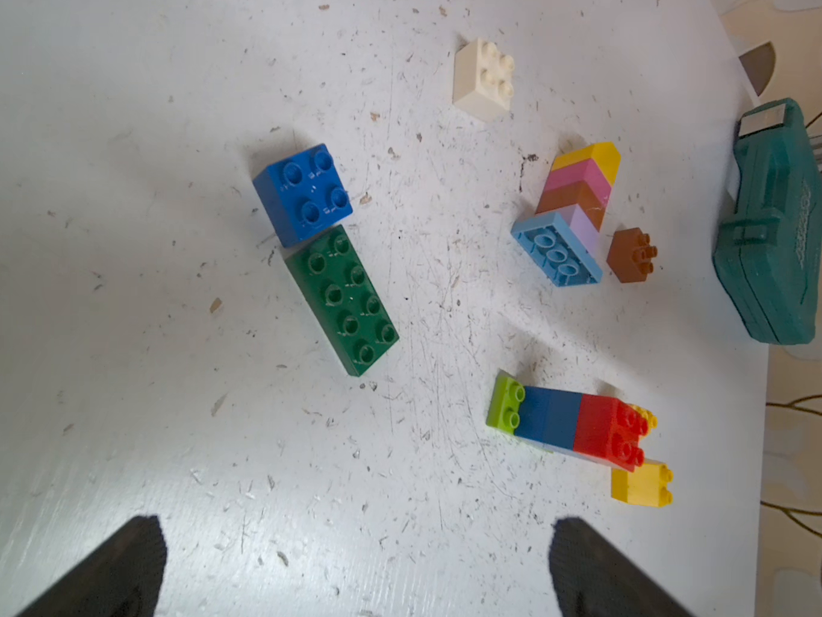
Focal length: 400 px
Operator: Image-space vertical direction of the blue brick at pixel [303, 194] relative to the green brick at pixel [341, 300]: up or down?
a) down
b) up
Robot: b
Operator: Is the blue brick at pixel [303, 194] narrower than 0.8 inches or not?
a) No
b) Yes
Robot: a
